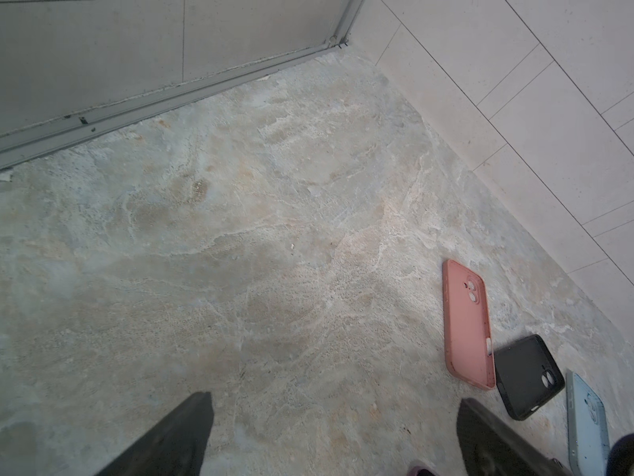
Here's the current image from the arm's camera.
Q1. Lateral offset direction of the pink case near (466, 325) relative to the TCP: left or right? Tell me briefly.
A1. Looks like right.

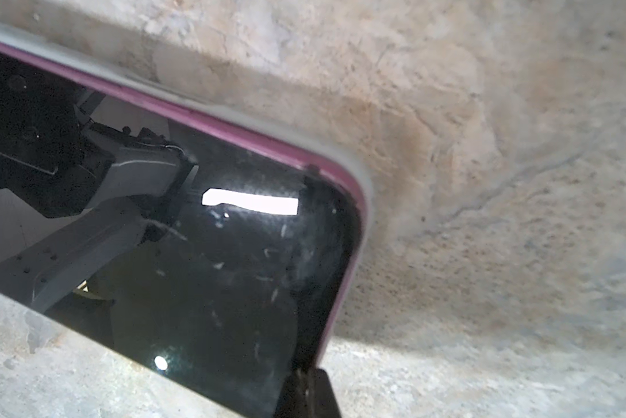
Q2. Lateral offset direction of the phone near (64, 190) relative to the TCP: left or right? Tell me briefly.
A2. Looks like left.

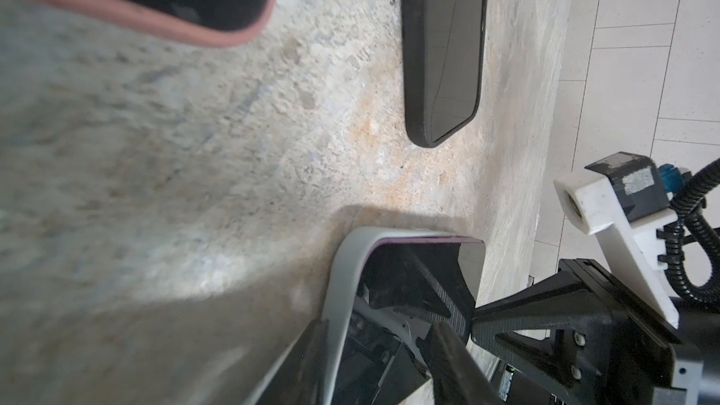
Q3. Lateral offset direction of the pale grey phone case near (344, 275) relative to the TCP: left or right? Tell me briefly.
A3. Looks like left.

